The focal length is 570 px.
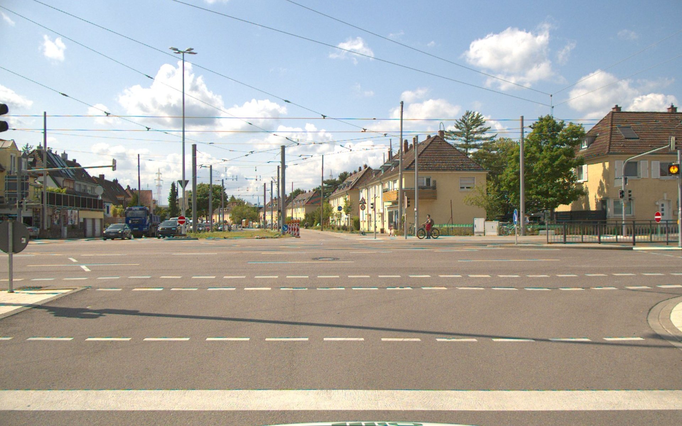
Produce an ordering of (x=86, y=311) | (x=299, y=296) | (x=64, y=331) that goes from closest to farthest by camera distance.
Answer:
(x=64, y=331) → (x=86, y=311) → (x=299, y=296)

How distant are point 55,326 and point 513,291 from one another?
25.5ft

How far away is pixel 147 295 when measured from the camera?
33.8 ft

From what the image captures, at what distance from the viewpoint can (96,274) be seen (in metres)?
13.6

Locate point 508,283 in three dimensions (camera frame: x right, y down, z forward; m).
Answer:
(3.41, 1.49, 12.10)

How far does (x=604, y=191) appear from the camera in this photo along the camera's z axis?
45975mm

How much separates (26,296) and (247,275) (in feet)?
15.0

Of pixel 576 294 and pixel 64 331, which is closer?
pixel 64 331

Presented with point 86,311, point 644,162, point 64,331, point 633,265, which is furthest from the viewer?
point 644,162

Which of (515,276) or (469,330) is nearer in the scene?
(469,330)

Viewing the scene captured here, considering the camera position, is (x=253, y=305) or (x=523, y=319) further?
(x=253, y=305)

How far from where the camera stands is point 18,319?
7.92 metres

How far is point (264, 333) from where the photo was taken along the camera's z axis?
7.33 m

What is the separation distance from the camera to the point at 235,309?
29.5ft

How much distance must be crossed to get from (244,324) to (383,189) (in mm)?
62275

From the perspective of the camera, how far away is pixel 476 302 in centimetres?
969

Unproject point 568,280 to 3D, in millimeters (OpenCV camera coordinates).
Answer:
(4880, 1482, 12593)

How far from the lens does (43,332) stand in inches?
285

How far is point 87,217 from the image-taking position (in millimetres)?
65473

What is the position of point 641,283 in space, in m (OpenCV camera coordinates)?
(6.18, 1.48, 12.04)

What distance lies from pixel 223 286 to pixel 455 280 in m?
4.87

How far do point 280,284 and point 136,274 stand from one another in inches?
156

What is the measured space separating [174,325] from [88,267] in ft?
29.2
